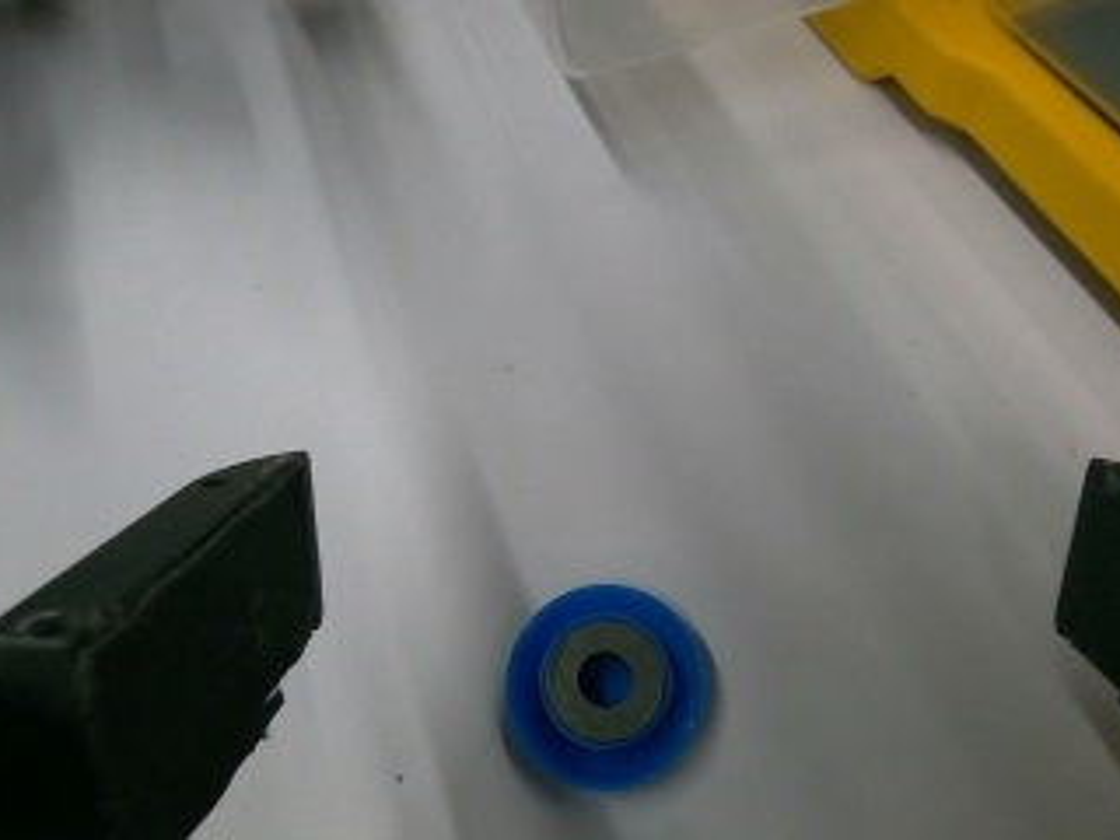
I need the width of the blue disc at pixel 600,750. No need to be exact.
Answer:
1 inch
